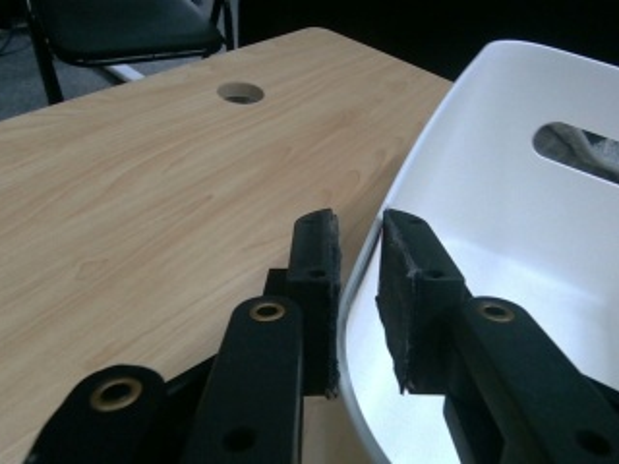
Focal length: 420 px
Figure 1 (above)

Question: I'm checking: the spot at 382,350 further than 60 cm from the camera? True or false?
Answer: False

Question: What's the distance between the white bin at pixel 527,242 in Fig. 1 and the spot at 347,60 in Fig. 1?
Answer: Around 37.3 cm

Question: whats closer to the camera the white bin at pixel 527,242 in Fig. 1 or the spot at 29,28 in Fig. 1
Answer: The white bin at pixel 527,242 in Fig. 1

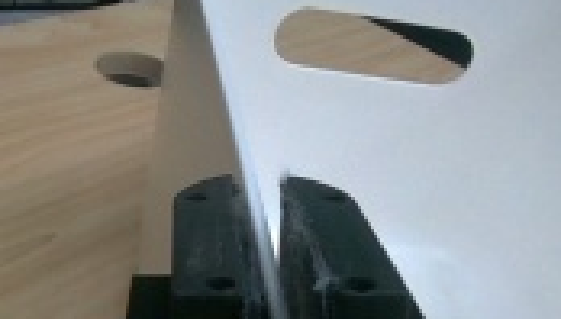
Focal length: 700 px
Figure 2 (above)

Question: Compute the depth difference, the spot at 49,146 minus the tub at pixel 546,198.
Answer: Around 4.8 cm

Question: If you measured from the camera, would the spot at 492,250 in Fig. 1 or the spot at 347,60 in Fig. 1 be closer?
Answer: The spot at 492,250 in Fig. 1

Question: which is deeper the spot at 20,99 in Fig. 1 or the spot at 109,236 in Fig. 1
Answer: The spot at 20,99 in Fig. 1

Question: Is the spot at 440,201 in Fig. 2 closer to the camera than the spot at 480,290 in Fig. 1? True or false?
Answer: False

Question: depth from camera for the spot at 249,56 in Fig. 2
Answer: Around 27.4 cm

